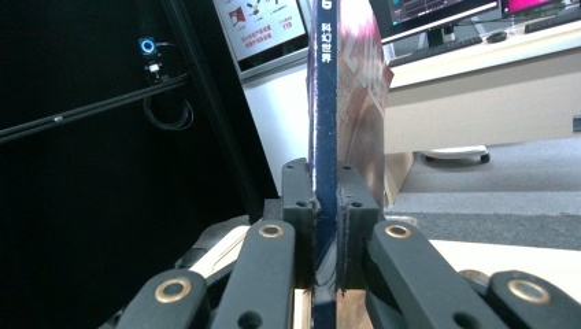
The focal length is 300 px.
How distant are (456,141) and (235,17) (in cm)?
136.0

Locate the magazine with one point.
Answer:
(343, 103)

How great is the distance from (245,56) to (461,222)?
4.831ft

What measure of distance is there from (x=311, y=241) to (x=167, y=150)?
1.65 metres

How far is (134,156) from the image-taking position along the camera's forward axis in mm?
1449

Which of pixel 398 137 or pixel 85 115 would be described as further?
pixel 398 137

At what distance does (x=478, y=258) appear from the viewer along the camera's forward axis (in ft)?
1.46

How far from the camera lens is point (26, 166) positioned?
1.12 meters

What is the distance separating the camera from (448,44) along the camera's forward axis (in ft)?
5.25

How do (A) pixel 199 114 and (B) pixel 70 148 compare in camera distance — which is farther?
(A) pixel 199 114

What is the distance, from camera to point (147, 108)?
4.873 ft

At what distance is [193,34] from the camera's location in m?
1.58

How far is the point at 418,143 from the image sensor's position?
1523 millimetres

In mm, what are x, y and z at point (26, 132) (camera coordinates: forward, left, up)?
(1098, 977, 118)

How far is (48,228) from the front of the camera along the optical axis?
116.9 centimetres

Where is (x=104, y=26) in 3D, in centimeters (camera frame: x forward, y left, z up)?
(133.8, 83.7, 62.2)

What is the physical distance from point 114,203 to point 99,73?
589mm
